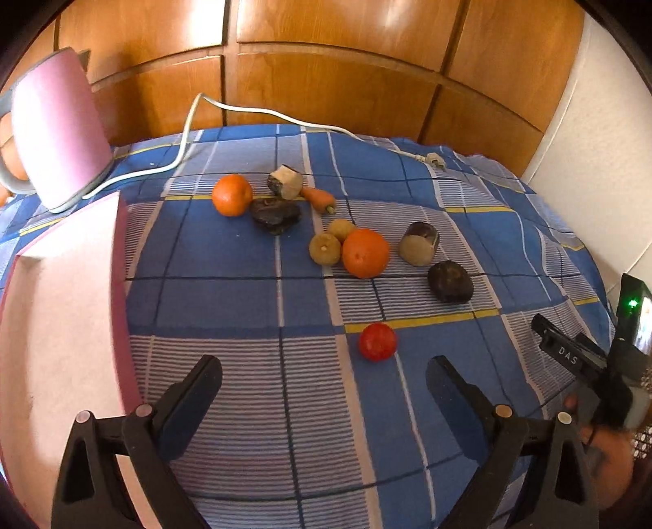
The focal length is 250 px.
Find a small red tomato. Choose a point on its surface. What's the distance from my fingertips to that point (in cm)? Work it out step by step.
Where the fingertips would meet: at (323, 349), depth ≈ 13.1 cm
Small red tomato: at (377, 344), depth ≈ 15.2 cm
Forward = object depth − fingertip depth = 15.2 − 13.1 = 2.1 cm
Right of the fingertips ≈ 3.3 cm
Down from the fingertips ≈ 0.3 cm
Total distance = √(forward² + right² + down²) = √(2.1² + 3.3² + 0.3²) = 3.9 cm
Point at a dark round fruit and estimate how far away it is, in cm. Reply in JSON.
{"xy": [449, 281], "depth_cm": 19.3}
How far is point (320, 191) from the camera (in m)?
0.246
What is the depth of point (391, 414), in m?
0.140
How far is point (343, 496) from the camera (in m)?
0.104
